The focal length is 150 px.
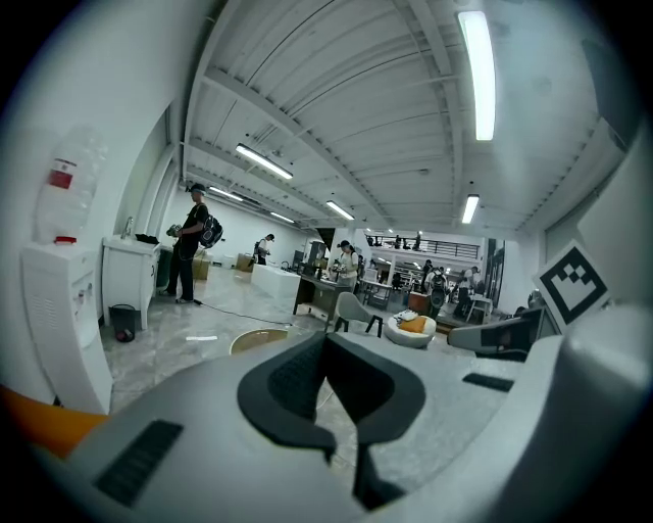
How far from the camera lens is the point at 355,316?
5.248 feet

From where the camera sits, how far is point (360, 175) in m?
2.896

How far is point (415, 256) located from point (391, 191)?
2.803 meters

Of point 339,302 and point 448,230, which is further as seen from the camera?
point 448,230

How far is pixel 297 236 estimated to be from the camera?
579.7cm

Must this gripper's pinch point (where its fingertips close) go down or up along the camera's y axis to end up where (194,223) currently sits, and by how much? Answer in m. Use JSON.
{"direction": "up", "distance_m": 0.513}

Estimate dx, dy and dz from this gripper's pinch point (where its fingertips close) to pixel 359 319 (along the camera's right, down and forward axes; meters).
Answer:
(0.373, 0.600, 1.484)

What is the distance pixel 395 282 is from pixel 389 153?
4254 mm

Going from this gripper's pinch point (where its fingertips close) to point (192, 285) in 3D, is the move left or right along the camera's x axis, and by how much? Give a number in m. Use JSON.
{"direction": "left", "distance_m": 2.005}

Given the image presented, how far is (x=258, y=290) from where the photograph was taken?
3754mm

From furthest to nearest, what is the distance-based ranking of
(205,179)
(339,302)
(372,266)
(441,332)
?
(372,266), (205,179), (441,332), (339,302)

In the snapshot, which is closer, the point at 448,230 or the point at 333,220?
the point at 448,230

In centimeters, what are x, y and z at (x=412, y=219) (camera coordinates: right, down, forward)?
(273.7, -123.9, 435.9)

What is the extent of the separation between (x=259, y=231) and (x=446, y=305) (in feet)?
22.917

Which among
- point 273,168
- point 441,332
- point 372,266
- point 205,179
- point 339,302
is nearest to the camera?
point 339,302

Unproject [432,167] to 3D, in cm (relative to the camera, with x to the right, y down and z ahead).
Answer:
(177.3, -151.8, 203.5)

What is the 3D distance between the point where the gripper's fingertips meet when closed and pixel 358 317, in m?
1.638

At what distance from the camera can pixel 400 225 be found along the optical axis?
4716mm

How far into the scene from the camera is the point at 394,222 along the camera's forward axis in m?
4.785

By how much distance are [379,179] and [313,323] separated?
10.012ft

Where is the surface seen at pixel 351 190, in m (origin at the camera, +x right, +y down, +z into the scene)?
(0.673, -1.708, 3.650)

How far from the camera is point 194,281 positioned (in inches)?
112.32

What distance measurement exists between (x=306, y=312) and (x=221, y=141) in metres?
3.912

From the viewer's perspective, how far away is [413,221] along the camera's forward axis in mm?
4461

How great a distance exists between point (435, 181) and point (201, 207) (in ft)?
12.375

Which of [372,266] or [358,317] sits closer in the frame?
[358,317]

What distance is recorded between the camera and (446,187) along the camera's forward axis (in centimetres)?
238.6
